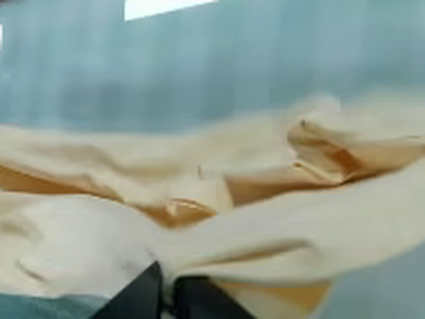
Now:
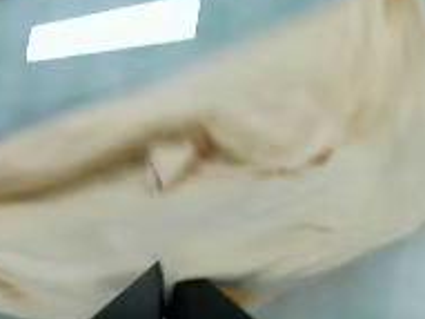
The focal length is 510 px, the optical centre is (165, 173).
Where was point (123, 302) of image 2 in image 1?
on the gripper
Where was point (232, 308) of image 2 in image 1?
on the gripper
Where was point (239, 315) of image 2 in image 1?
on the gripper
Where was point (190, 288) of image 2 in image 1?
on the gripper
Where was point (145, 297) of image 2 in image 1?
on the gripper
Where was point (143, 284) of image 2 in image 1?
on the gripper
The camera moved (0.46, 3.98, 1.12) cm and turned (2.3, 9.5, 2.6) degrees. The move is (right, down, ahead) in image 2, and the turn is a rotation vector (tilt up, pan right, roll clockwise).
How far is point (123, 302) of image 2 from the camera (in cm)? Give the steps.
Same point in image 1: it moves with the camera, so can't triangulate
Depth by eye ≈ 15.3 cm
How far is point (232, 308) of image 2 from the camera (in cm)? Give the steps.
Same point in image 1: it moves with the camera, so can't triangulate
Depth by eye ≈ 14.9 cm
